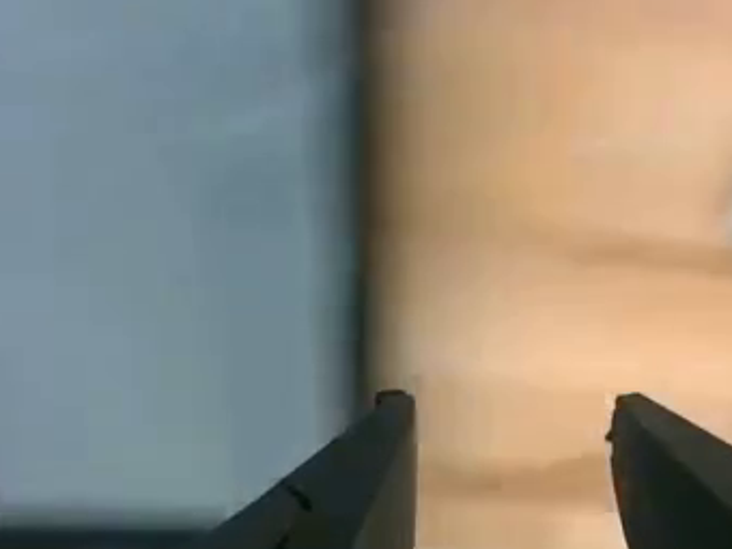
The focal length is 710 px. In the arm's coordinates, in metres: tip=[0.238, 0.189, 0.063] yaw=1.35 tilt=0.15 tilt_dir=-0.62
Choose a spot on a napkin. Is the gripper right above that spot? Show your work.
Napkin: pixel (104, 186)
Spot straight below the gripper: (526, 251)
Offset right in the image ≈ -0.098 m
Offset up in the image ≈ 0.016 m
Image right, in the arm's axes = (cos(yaw), sin(yaw)) = (cos(1.35), sin(1.35)) = (0.219, 0.976)
Image up, in the arm's axes = (-sin(yaw), cos(yaw)) = (-0.976, 0.219)
Move = offset right × image right + offset up × image up = -0.098 × (0.219, 0.976) + 0.016 × (-0.976, 0.219) = (-0.037, -0.092) m
Target = tip + move = (0.238, 0.189) + (-0.037, -0.092) = (0.201, 0.097) m
Distance to move = √((-0.037)² + (-0.092)²) = 0.099 m
Lined up (within 0.02 m)? 0.099 ≥ 0.02, so no
